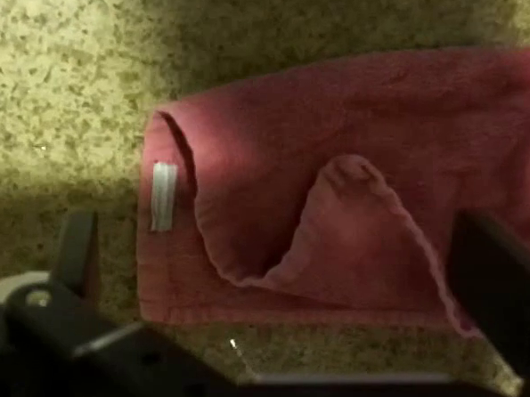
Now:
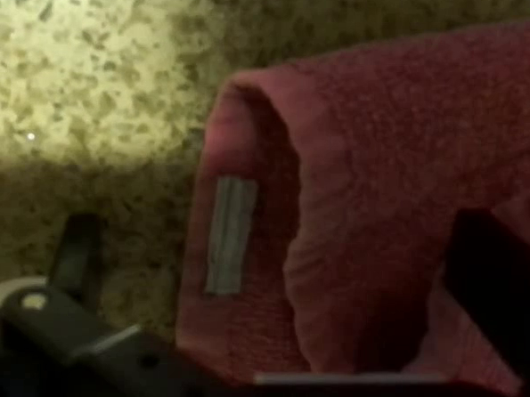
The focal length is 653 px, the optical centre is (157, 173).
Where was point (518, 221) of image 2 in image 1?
[323, 176]
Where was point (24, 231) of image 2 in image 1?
[43, 203]
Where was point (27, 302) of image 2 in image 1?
on the gripper
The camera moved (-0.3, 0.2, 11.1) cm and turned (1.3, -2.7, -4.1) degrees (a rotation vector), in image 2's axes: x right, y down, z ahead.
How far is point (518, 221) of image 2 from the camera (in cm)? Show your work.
Match in image 1: (323, 176)
Lens distortion: small
Without the rotation = (323, 176) rotated by (-1.3, 2.7, 4.1) degrees = (355, 204)
Shift in x = 355 − 518 = -163 px
Pixels from centre = 355 − 157 = 198 px
Depth = (focal length × move right − pixels from centre × move ahead) ÷ shift = (653 × (-0.3) − 198 × 11.1) ÷ (-163) = (-195.9 − 2197.8) ÷ (-163) = -2393.7 ÷ (-163) = 14.7 cm
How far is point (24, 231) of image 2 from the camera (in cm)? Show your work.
Match in image 1: (43, 203)
Lens distortion: small
Without the rotation = (43, 203) rotated by (-1.3, 2.7, 4.1) degrees = (72, 211)
Shift in x = 72 − 24 = 48 px
Pixels from centre = 72 − 157 = -85 px
Depth = (focal length × move right − pixels from centre × move ahead) ÷ shift = (653 × (-0.3) − (-85) × 11.1) ÷ 48 = (-195.9 − (-943.5)) ÷ 48 = 747.6 ÷ 48 = 15.6 cm
